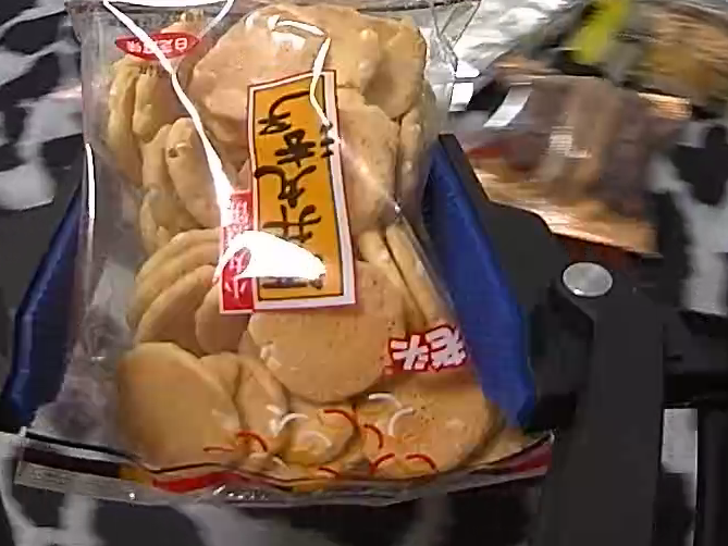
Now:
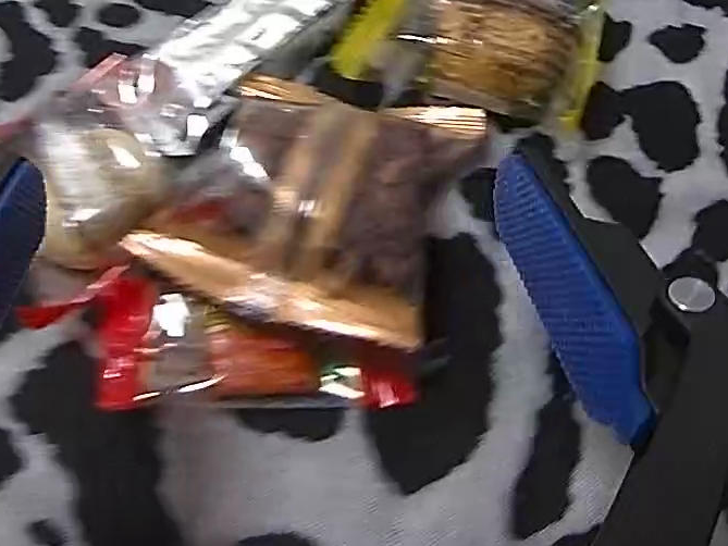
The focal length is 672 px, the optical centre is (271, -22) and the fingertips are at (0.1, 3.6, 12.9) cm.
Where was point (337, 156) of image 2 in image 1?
[595, 116]
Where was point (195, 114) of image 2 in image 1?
[461, 82]
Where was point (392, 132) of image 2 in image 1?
[629, 104]
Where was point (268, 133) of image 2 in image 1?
[548, 92]
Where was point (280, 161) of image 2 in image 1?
[556, 114]
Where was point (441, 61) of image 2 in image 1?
[655, 59]
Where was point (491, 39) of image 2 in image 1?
[697, 45]
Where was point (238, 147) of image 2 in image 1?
[522, 101]
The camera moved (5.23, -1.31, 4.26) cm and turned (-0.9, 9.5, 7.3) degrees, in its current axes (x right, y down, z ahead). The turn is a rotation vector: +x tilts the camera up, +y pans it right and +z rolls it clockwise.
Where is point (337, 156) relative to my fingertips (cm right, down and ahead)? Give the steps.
Match in image 1: (595, 116)
Lens distortion: too large to triangulate
Depth by eye ≈ 14.0 cm
Right of the camera = (x - centre x) × depth / focal length = (337 - 271) × 14.0 / 672 = 1.4 cm
Down from the camera = (y - centre y) × depth / focal length = (156 - (-22)) × 14.0 / 672 = 3.7 cm
From the fingertips = (right, down, depth) - fingertips = (1.4, 3.7, 14.0) - (0.1, 3.6, 12.9) = (1.3, 0.1, 1.1) cm
Between the fingers? maybe
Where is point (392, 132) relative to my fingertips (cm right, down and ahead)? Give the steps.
Match in image 1: (629, 104)
Lens distortion: too large to triangulate
Depth by eye ≈ 14.5 cm
Right of the camera = (x - centre x) × depth / focal length = (392 - 271) × 14.5 / 672 = 2.6 cm
Down from the camera = (y - centre y) × depth / focal length = (132 - (-22)) × 14.5 / 672 = 3.3 cm
From the fingertips = (right, down, depth) - fingertips = (2.6, 3.3, 14.5) - (0.1, 3.6, 12.9) = (2.5, -0.3, 1.6) cm
Between the fingers? no
